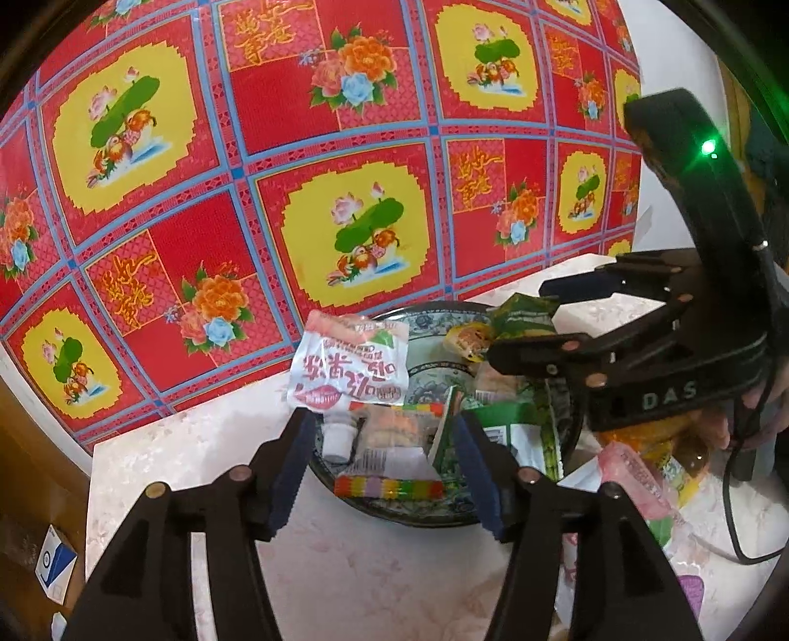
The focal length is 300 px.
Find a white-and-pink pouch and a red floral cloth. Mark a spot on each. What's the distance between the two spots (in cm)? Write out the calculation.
White-and-pink pouch: pixel (350, 370), depth ≈ 17.2 cm
Red floral cloth: pixel (295, 172), depth ≈ 17.7 cm
Gap in the image plane ≈ 13.6 cm
Depth gap = 17.7 − 17.2 = 0.5 cm
Straight-line distance = √(gap in the image plane² + depth gap²) = √(13.6² + 0.5²) = 13.6 cm
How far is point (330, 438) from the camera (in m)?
0.15
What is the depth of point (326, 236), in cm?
21.2
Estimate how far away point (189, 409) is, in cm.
21.6
